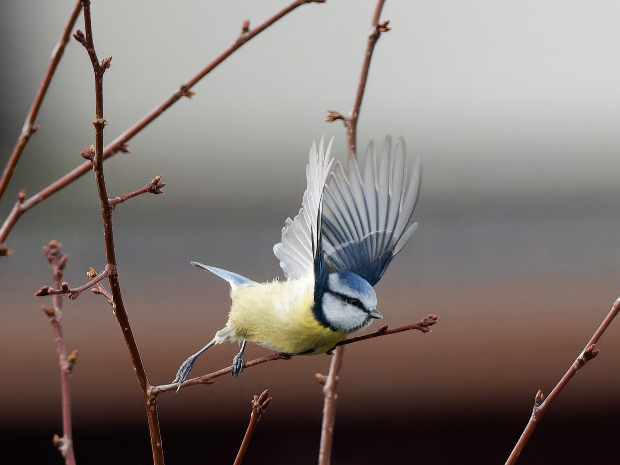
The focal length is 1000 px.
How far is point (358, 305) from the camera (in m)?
0.366
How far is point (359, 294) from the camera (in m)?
0.364
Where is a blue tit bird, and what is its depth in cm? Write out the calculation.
Pixel: (325, 257)
Edge pixels: (180, 385), (405, 151)
Span in the image = √((405 − 180)² + (385 − 151)²) = 325 px
Physical span ≈ 12.2 cm
Depth = focal length × physical span ÷ span in the image = 1000 × 12.2 ÷ 325 = 37.5 cm
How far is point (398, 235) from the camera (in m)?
0.384
